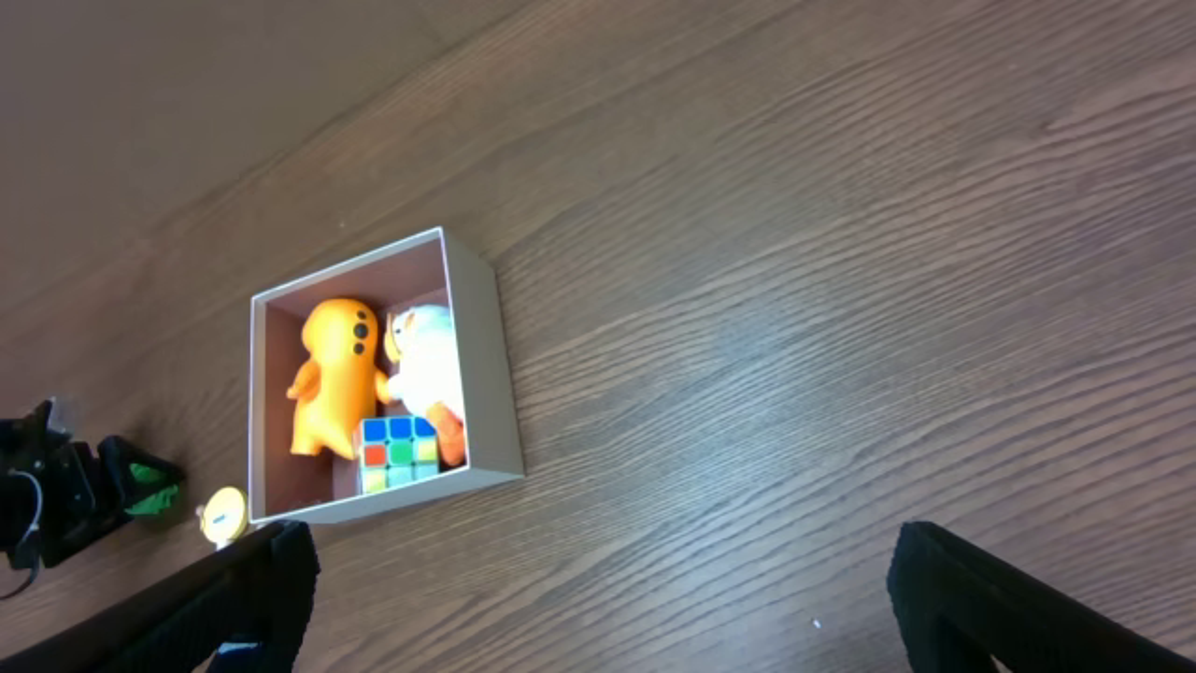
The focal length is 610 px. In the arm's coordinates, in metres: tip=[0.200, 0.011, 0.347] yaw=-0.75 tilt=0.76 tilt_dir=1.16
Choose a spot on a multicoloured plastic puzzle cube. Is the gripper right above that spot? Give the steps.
Multicoloured plastic puzzle cube: pixel (397, 438)
Going straight down, the gripper lands at: (747, 522)
Gap right in the picture ≈ -0.260 m
Gap up in the picture ≈ 0.060 m
Picture right, in the arm's axes = (cos(yaw), sin(yaw)) = (cos(-0.75), sin(-0.75)) = (0.732, -0.682)
Picture up, in the arm's axes = (-sin(yaw), cos(yaw)) = (0.682, 0.732)
Move = gap right × picture right + gap up × picture up = -0.260 × (0.732, -0.682) + 0.060 × (0.682, 0.732) = (-0.149, 0.221) m
New position = tip + move = (0.200, 0.011) + (-0.149, 0.221) = (0.051, 0.232) m
Distance to move = √((-0.149)² + 0.221²) = 0.267 m
Lined up (within 0.02 m)? 0.267 ≥ 0.02, so no
